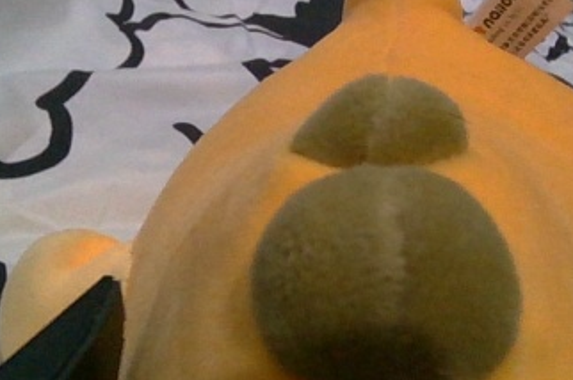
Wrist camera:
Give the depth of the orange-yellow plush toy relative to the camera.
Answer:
2.5 inches.
